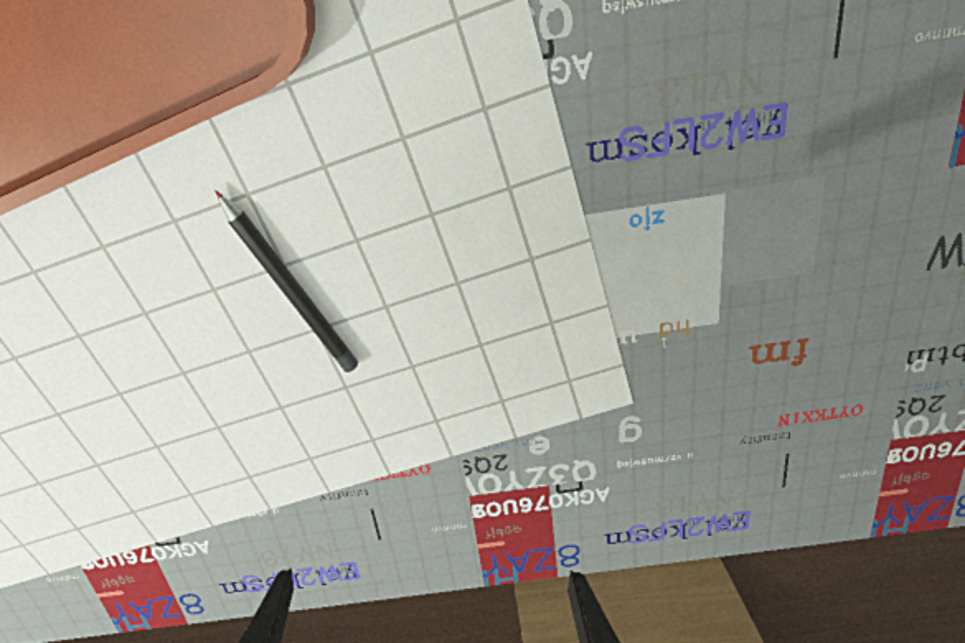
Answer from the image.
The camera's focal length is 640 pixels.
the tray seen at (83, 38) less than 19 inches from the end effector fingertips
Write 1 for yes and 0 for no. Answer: 1
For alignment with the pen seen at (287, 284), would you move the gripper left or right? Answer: Left.
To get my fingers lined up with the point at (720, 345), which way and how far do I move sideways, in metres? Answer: 0.120 metres right.
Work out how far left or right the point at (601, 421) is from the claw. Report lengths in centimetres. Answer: 7.4 centimetres right.
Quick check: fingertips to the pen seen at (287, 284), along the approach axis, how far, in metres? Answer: 0.114 metres.
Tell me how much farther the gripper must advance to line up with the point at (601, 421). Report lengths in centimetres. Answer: 12.9 centimetres.
